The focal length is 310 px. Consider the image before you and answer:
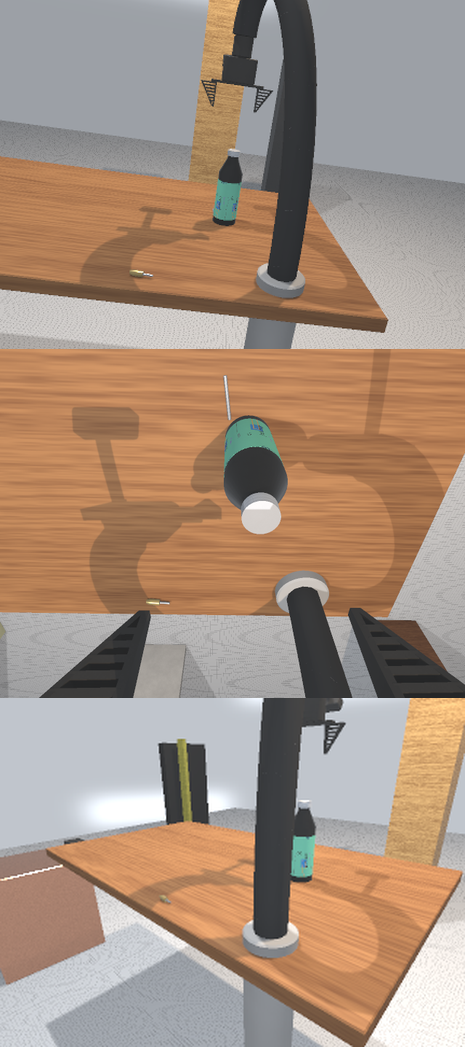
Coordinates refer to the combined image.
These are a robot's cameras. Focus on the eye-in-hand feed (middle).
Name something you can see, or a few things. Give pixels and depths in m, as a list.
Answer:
- plug [155, 602]: 0.537 m
- bottle [253, 473]: 0.251 m

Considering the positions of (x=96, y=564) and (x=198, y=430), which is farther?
(x=96, y=564)

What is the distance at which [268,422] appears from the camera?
0.376 m

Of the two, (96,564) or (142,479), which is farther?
(96,564)

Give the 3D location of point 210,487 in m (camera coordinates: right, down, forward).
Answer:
(-0.031, -0.050, 0.424)

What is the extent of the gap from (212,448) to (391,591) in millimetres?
405

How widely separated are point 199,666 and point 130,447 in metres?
1.857

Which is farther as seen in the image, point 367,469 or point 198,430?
point 367,469

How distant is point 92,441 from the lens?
38.7cm

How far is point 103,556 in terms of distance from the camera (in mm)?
490

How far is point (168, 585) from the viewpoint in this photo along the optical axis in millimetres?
528

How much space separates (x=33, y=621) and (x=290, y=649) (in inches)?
58.38

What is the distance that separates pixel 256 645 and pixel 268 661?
0.628 ft

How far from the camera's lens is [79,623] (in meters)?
1.703

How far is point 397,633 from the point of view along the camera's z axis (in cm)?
164.4

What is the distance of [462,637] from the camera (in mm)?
1812

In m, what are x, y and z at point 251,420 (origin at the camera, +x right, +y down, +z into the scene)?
(0.021, -0.118, 0.351)

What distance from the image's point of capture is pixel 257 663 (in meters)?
1.938
